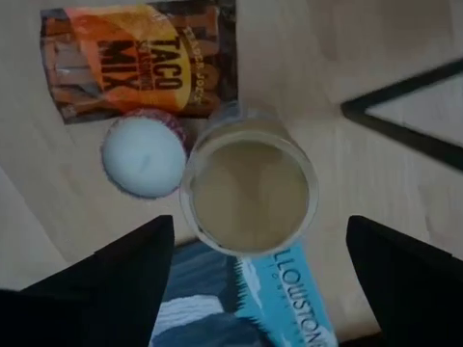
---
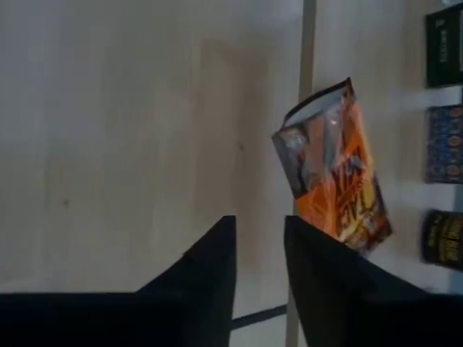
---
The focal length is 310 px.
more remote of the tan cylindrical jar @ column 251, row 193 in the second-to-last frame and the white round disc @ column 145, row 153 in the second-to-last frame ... The white round disc
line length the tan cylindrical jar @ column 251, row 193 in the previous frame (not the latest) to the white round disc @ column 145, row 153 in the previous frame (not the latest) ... 0.102m
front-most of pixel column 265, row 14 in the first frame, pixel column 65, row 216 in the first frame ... Pixel column 265, row 14 in the first frame
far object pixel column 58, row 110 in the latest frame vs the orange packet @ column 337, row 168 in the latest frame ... Pixel column 58, row 110 in the latest frame
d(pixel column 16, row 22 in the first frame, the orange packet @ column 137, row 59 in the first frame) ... 0.088m
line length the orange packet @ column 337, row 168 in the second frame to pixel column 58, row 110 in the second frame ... 0.211m
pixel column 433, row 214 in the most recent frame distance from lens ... 0.265m
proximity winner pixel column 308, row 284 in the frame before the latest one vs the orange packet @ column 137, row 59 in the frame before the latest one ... The orange packet @ column 137, row 59 in the frame before the latest one
